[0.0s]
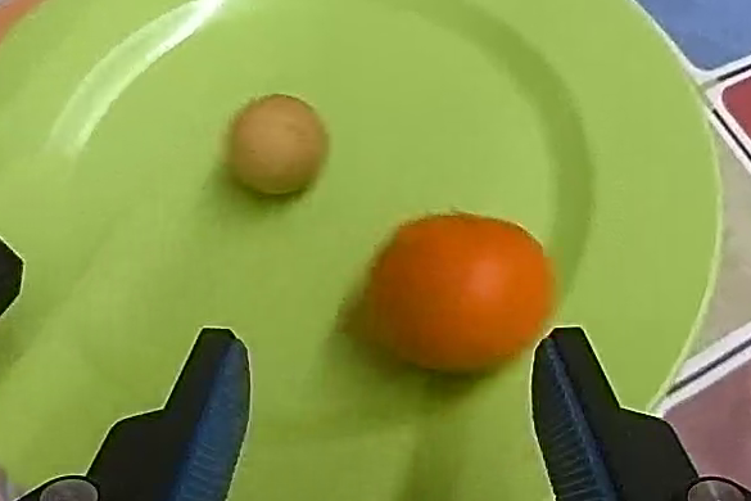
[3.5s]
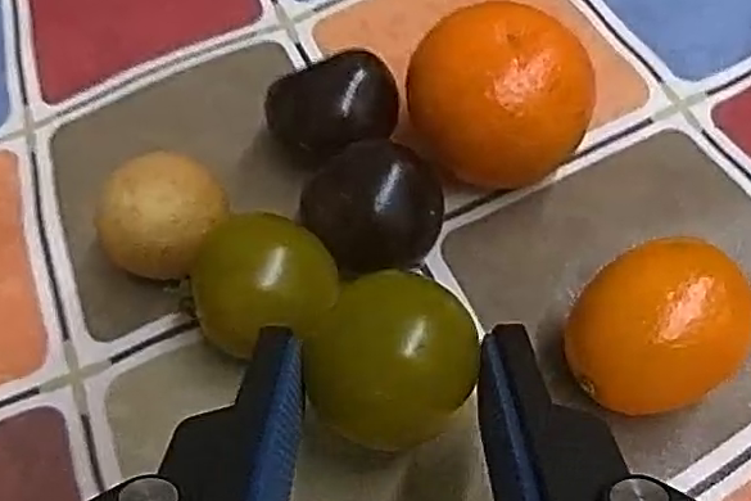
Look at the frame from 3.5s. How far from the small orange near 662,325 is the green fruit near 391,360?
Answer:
Around 1.8 inches.
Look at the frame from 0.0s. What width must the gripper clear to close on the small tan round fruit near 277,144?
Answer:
Around 1.1 inches.
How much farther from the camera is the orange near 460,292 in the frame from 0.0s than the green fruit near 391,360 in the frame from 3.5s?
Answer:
1.5 inches.
